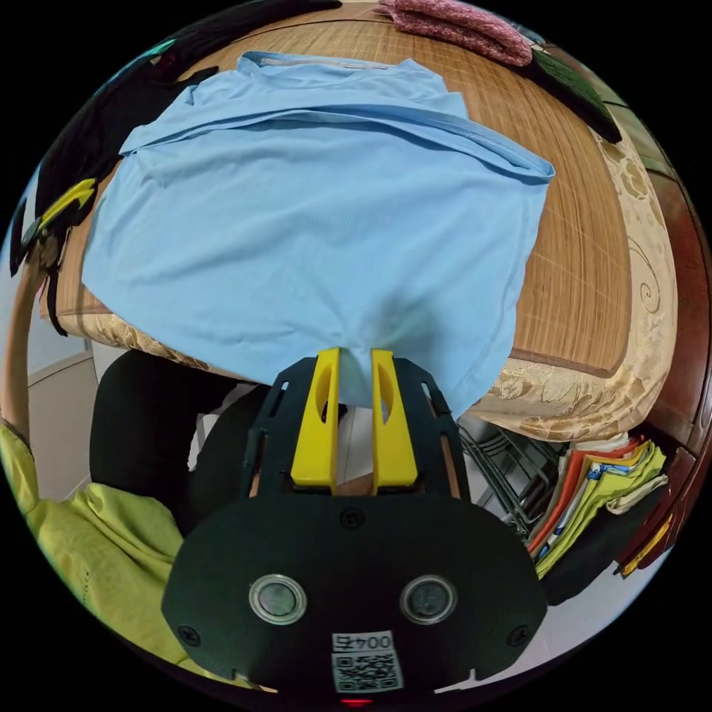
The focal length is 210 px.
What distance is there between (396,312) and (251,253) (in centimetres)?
14.2

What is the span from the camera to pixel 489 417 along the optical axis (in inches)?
12.11

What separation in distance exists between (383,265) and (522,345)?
168 mm

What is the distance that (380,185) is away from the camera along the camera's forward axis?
0.140 m

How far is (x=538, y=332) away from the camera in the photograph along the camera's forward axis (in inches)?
6.84

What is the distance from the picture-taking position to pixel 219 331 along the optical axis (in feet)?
0.581

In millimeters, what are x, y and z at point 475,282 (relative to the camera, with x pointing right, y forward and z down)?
(103, 153, -67)

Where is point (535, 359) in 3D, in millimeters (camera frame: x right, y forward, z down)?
(202, 181, -1)

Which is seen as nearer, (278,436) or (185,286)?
(278,436)

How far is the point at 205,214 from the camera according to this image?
0.483 ft

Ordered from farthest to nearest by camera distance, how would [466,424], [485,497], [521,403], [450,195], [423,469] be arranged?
1. [485,497]
2. [466,424]
3. [521,403]
4. [450,195]
5. [423,469]

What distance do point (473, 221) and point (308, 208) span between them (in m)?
0.146

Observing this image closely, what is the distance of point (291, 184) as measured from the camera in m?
0.143

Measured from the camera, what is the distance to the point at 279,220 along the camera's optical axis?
152 millimetres

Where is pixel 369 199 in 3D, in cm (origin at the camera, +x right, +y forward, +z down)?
(1.1, 14.4, -13.7)

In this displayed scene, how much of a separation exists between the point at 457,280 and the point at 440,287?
0.017 meters

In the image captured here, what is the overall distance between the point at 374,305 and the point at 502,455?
1.110m

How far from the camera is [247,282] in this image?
0.542ft

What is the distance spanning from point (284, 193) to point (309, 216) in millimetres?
38

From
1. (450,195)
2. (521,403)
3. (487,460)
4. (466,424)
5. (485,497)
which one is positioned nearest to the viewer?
(450,195)

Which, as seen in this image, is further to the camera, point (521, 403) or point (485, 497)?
point (485, 497)

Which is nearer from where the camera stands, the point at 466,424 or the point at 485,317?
the point at 485,317

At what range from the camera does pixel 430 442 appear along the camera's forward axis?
0.070 m
